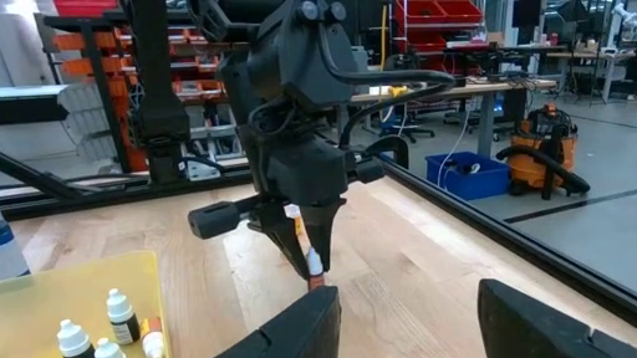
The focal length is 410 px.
1. How much should the hand move in the plane perpendicular to the gripper's axis to point right at the yellow tray at (23, 305)? Measure in metres. Use a full sentence.
To center the yellow tray at (23, 305) on the tool axis, the gripper moves 0.285 m to the left and 0.113 m down.
